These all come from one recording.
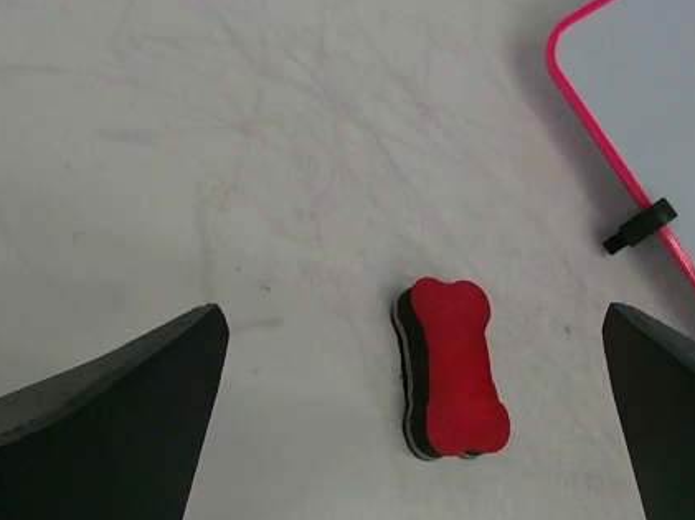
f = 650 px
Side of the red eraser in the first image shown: right.
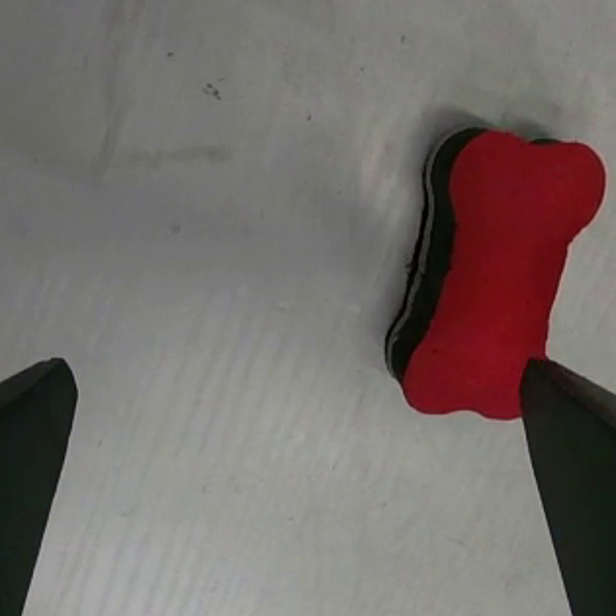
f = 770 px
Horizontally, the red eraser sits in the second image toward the right.
